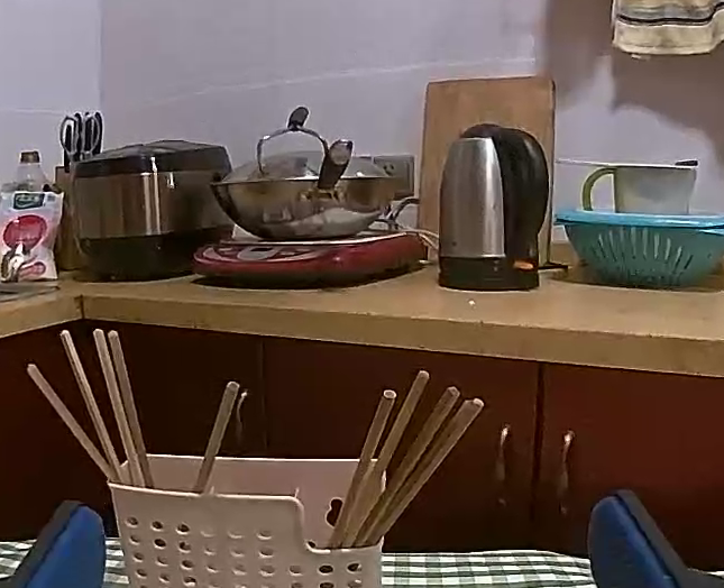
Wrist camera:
How much farther from the camera is pixel column 323, row 7 than pixel column 661, row 49 (millimetres)? 367
How much farther from the camera is pixel column 598, row 64 than pixel column 656, row 443 (millimetres)? 497
How much farther from the camera is pixel column 119, row 63 than pixel column 438, row 311 (millimetres)? 907
Tell me if pixel column 296, row 272 is beyond 470 mm from the camera. yes
Measure how far pixel column 661, row 49 and pixel column 656, row 443 are from each other. I need it in millimetres. 719
How far apart, point to point, are pixel column 438, row 311 and pixel column 598, row 64 (millimetres)? 679
